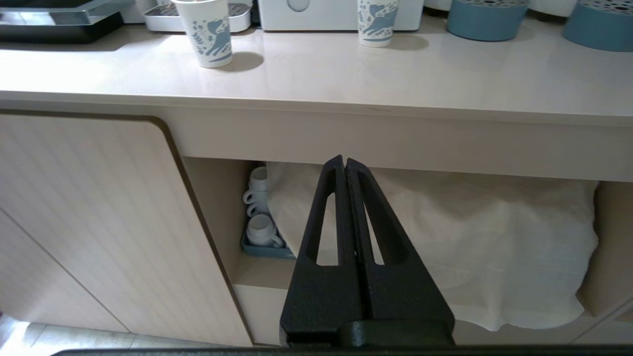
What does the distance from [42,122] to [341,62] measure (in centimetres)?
45.3

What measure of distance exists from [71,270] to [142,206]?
0.413m

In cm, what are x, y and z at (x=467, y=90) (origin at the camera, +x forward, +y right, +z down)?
(42.0, 19.3, -11.9)

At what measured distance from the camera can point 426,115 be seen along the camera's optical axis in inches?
15.64

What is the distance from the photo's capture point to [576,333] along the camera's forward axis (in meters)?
0.727

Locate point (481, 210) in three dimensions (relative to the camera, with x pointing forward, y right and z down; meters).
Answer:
(0.660, 0.333, 0.061)

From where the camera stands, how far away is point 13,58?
52.3 centimetres

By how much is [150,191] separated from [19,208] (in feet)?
1.093

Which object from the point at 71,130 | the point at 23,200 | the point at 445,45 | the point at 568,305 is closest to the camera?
the point at 71,130

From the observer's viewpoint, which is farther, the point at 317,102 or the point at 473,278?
the point at 473,278

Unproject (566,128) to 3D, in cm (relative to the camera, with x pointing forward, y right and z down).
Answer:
(39.0, 30.0, -6.3)

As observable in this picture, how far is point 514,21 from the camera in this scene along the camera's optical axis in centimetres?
52.8

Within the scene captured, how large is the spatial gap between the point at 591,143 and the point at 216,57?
51.0 centimetres

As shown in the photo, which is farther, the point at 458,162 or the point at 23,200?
the point at 23,200

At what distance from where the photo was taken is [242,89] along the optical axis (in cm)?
42.7

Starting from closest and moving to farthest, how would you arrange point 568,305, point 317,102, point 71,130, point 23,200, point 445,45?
point 317,102 < point 71,130 < point 445,45 < point 23,200 < point 568,305

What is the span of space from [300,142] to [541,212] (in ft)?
1.771

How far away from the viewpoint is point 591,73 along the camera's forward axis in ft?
1.483

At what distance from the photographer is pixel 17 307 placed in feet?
3.323

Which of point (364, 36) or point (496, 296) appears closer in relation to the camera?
point (364, 36)

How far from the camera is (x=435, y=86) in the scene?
0.427 m

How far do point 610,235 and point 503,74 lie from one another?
48.0 centimetres

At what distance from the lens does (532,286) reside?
2.315 feet
